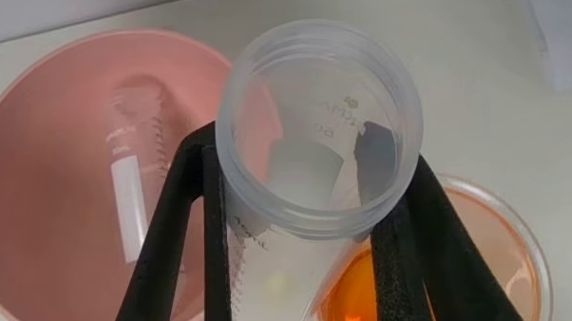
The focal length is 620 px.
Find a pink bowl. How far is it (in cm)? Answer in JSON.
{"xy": [38, 203], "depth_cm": 32.3}
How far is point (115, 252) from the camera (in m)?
0.335
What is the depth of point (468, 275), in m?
0.087
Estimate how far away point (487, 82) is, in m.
0.337
